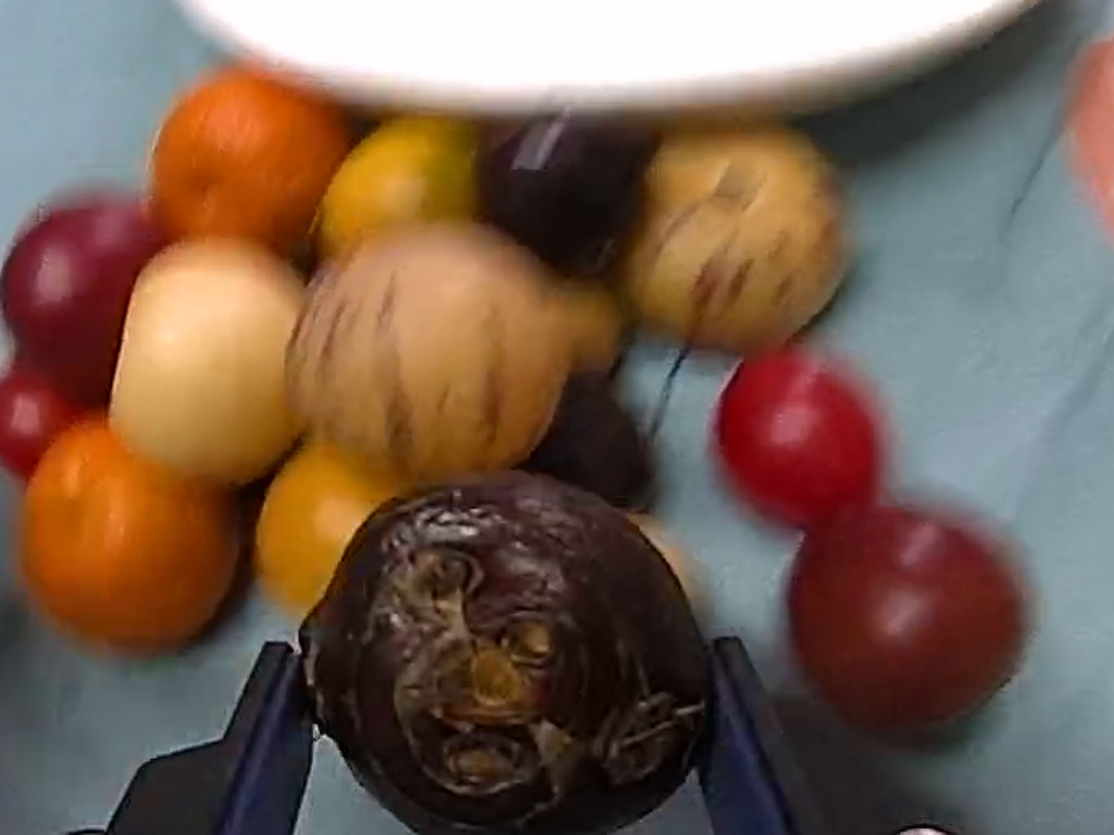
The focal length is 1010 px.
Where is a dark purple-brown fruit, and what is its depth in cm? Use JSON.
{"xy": [504, 661], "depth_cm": 10.2}
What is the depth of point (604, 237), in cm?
16.7
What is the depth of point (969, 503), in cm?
16.7
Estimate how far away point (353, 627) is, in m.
0.110
